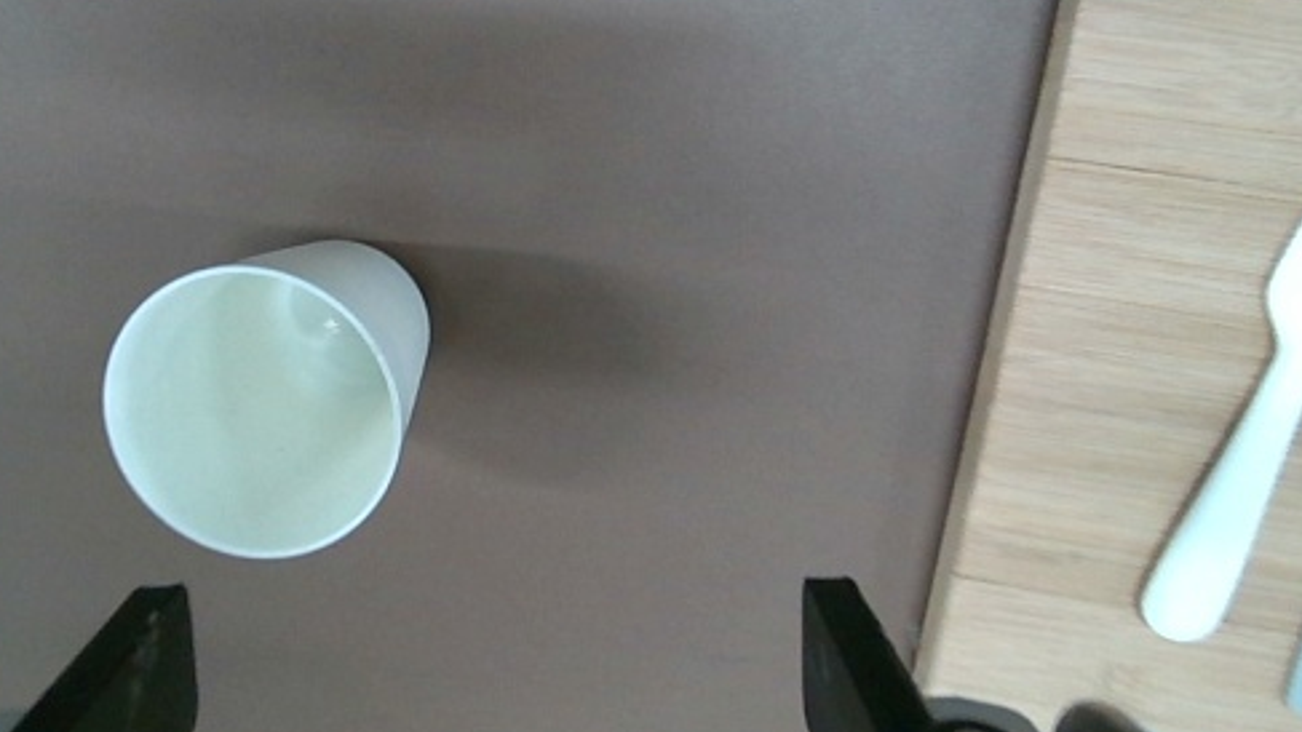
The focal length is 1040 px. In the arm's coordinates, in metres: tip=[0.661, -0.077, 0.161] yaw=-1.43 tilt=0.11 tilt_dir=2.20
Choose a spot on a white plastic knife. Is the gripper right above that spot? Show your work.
White plastic knife: at (1276, 407)
Where the gripper would land: (578, 322)
Gap right in the picture ≈ 0.202 m
Gap up in the picture ≈ -0.017 m
Picture right, in the arm's axes = (cos(yaw), sin(yaw)) = (cos(-1.43), sin(-1.43)) = (0.140, -0.990)
Picture up, in the arm's axes = (-sin(yaw), cos(yaw)) = (0.990, 0.140)
Move = gap right · picture right + gap up · picture up = 0.202 · (0.140, -0.990) + (-0.017) · (0.990, 0.140) = (0.011, -0.202) m
Target = tip + move = (0.661, -0.077) + (0.011, -0.202) = (0.672, -0.279) m
Distance to move = √(0.011² + (-0.202)²) = 0.202 m
Lined up (within 0.02 m)? 0.202 ≥ 0.02, so no
